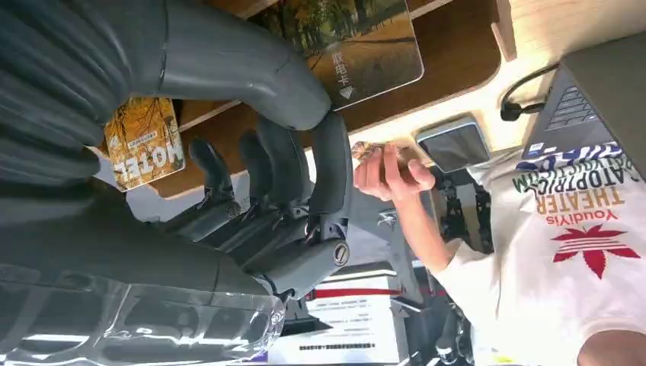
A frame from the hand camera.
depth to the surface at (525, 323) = 0.676 metres.
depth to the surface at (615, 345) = 0.589 metres.
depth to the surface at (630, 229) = 0.654 metres.
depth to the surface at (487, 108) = 0.398 metres.
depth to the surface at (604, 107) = 0.265 metres.
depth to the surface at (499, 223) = 0.770 metres.
